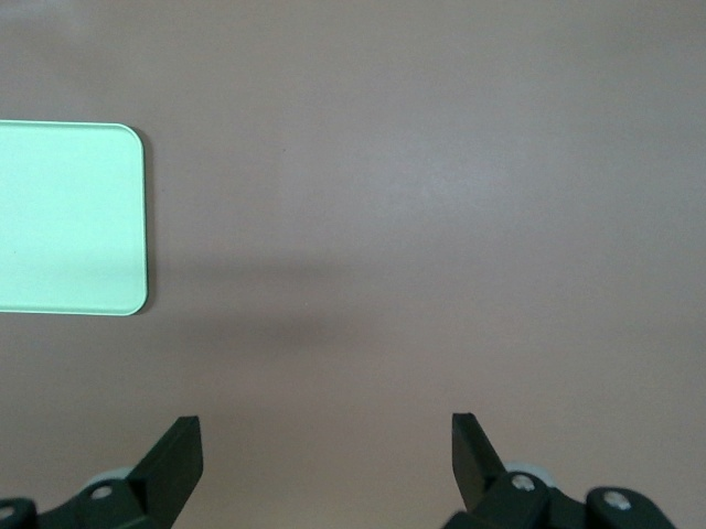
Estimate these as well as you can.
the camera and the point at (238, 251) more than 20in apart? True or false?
True.
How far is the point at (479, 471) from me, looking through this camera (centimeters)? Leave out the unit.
11.5
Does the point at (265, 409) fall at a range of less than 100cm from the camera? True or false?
True.
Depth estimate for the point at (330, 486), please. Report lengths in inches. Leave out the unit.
25.3
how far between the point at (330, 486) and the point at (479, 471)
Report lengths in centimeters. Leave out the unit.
60.1
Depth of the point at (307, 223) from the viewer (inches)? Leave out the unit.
23.4
